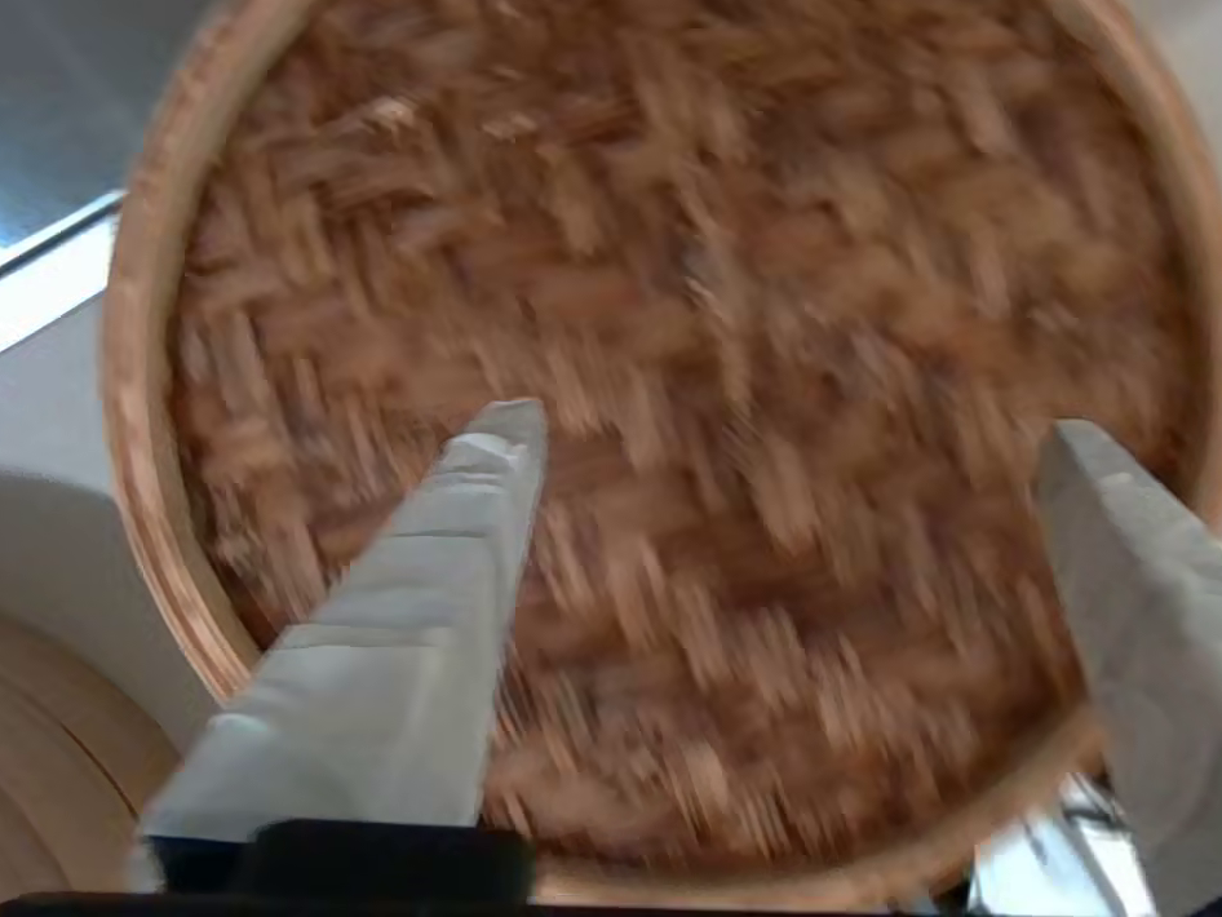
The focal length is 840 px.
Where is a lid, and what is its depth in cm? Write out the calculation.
Pixel: (722, 220)
Edges: (177, 430), (1198, 430)
Size in pixels = 1198 − 177 = 1021 px
Physical size ≈ 25.5 cm
Distance from the camera = focal length × physical size ÷ size in pixels = 840 × 25.5 ÷ 1021 = 21.0 cm
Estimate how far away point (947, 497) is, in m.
0.219
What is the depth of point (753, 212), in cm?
21.1
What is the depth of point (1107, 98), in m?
0.216
